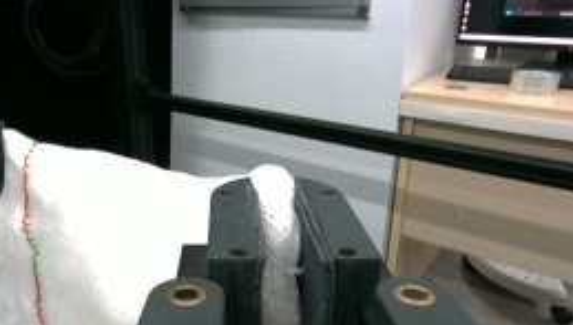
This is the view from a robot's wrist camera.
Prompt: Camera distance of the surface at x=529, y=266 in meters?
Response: Approx. 1.27 m

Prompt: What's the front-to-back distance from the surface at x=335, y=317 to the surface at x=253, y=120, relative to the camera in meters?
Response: Approx. 1.09 m

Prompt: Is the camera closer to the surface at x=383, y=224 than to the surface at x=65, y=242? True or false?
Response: False

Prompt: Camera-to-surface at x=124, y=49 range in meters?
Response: Approx. 1.29 m

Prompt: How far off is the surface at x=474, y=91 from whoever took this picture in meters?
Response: Approx. 1.27 m

